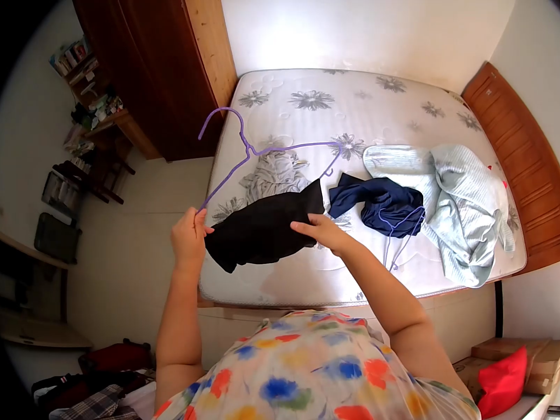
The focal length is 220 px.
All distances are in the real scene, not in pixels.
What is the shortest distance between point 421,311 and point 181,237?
0.45 m

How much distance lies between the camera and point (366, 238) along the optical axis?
3.162 feet

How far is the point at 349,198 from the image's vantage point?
3.401 feet

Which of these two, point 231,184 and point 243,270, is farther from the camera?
point 231,184

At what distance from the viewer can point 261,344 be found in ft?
0.96

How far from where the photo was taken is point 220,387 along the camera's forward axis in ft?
0.69

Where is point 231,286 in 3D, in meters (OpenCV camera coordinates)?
(-0.230, 0.346, 0.932)

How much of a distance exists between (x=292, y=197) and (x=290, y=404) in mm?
381

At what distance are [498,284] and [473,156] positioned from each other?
4.151ft

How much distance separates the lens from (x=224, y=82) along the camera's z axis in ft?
4.44

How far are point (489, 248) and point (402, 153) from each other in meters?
0.79

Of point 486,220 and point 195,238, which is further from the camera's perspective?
point 486,220

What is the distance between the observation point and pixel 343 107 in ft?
4.36

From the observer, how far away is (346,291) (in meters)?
0.90

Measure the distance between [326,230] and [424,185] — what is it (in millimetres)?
966

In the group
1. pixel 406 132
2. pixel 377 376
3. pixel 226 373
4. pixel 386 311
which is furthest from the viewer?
pixel 406 132

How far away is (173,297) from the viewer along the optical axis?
0.34m

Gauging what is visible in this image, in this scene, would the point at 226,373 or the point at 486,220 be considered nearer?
the point at 226,373

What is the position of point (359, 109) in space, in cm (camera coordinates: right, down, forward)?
(53.6, -71.3, 131.7)

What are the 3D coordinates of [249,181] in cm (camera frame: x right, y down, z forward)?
(-16.2, -15.3, 112.9)

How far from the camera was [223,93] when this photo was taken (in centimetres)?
139.9

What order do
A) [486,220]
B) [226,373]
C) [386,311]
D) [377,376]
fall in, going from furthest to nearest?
[486,220] > [386,311] > [226,373] > [377,376]

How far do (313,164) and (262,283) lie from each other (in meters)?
0.69
